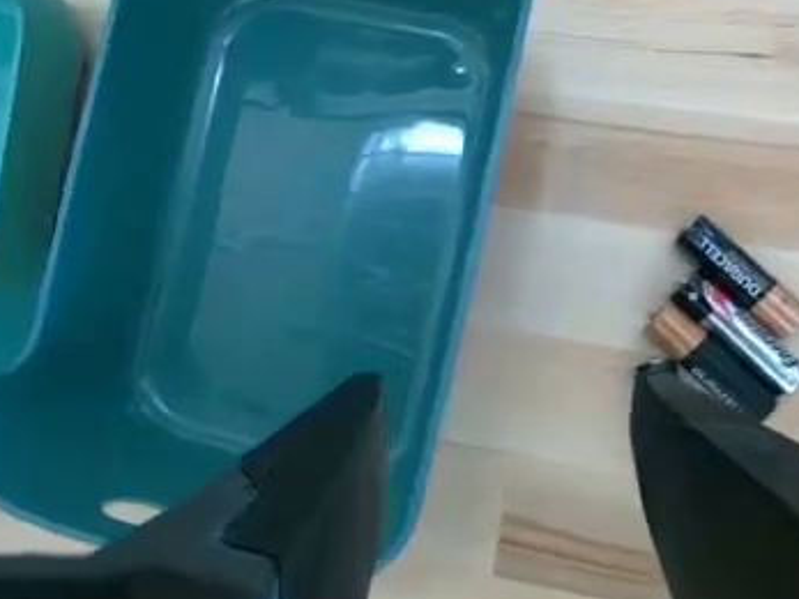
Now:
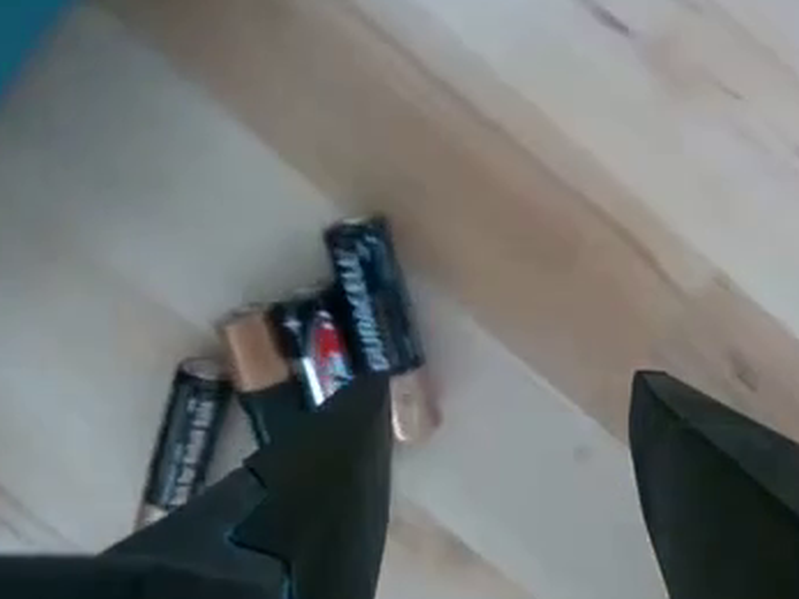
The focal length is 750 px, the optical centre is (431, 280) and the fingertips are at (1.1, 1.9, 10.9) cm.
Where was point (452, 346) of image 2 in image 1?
[783, 269]
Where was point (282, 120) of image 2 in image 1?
[613, 204]
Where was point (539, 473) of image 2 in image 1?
out of view
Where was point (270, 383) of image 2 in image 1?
[697, 343]
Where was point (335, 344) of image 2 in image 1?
[722, 295]
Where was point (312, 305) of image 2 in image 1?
[695, 282]
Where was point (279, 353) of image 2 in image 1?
[692, 321]
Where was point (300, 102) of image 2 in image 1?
[617, 189]
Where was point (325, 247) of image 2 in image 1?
[680, 251]
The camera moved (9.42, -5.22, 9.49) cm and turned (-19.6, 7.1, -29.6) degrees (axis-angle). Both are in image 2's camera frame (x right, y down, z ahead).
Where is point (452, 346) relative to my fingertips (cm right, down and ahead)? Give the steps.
Same point in image 1: (783, 269)
Lens distortion: small
Corrected for the turn = (783, 269) rotated by (19.6, -7.1, 29.6) degrees = (710, 174)
Parallax in x = 710 − 452 = 258 px
Pixels from centre = 710 − 431 = 279 px
Depth = (focal length × move right − pixels from centre × move ahead) / parallax = (750 × 9.42 − 279 × 9.49) / 258 = (7065 − 2647.71) / 258 = 4417.29 / 258 = 17.1 cm
Right of the camera = (x − centre x) × depth / focal length = (452 − 431) × 17.1 / 750 = 0.5 cm
Down from the camera = (y − centre y) × depth / focal length = (346 − 280) × 17.1 / 750 = 1.5 cm
Offset = (right, down, depth) − fingertips = (0.5, 1.5, 17.1) − (1.1, 1.9, 10.9) = (-0.6, -0.4, 6.2) cm
Between the fingers? no
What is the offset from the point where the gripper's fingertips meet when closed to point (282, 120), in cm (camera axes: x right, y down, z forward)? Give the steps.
Same point in image 1: (613, 204)
Lens distortion: small
Corrected for the turn = (613, 204) rotated by (19.6, -7.1, 29.6) degrees = (612, 28)
Parallax in x = 612 − 282 = 330 px
Pixels from centre = 612 − 431 = 181 px
Depth = (focal length × move right − pixels from centre × move ahead) / parallax = (750 × 9.42 − 181 × 9.49) / 330 = (7065 − 1717.69) / 330 = 5347.31 / 330 = 16.2 cm
Right of the camera = (x − centre x) × depth / focal length = (282 − 431) × 16.2 / 750 = -3.2 cm
Down from the camera = (y − centre y) × depth / focal length = (120 − 280) × 16.2 / 750 = -3.5 cm
Offset = (right, down, depth) − fingertips = (-3.2, -3.5, 16.2) − (1.1, 1.9, 10.9) = (-4.3, -5.4, 5.3) cm
Between the fingers? no
